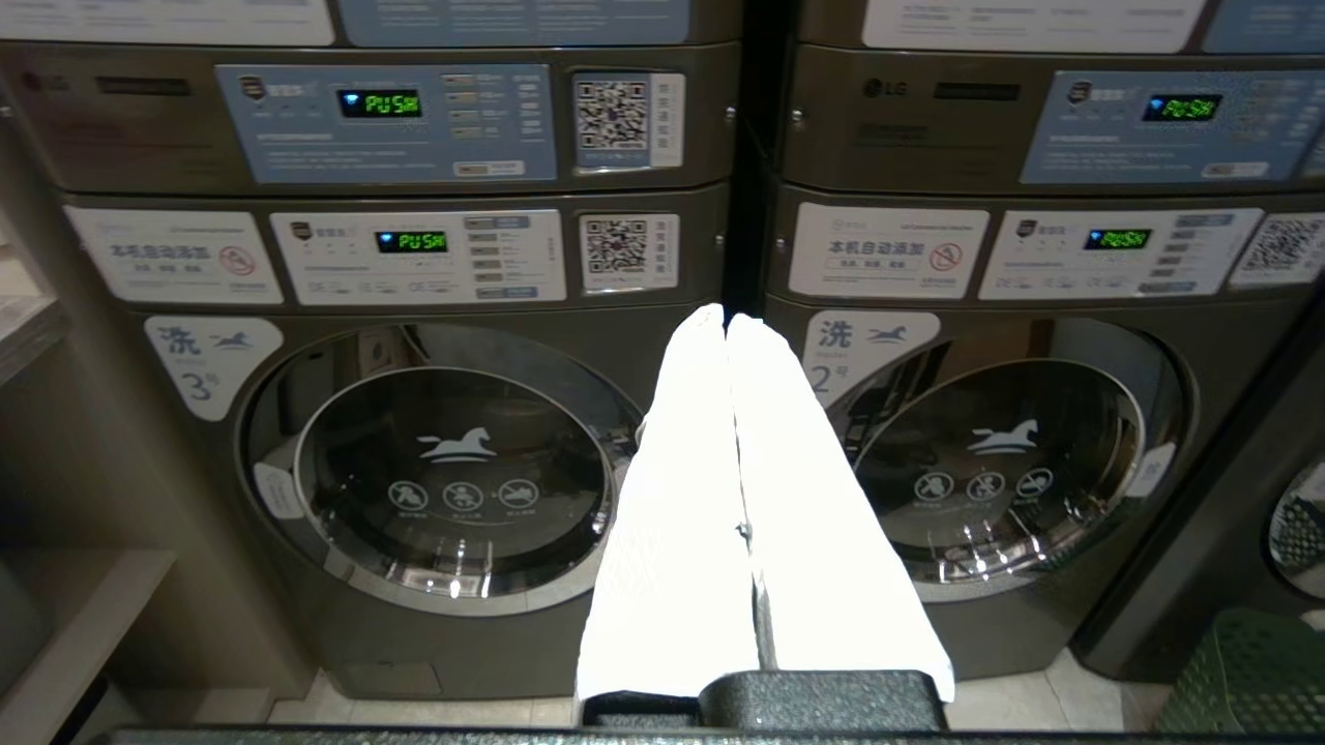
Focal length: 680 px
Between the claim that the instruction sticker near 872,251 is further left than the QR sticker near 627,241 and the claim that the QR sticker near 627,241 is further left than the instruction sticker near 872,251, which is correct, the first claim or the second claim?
the second claim

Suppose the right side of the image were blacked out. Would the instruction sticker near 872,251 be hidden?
yes

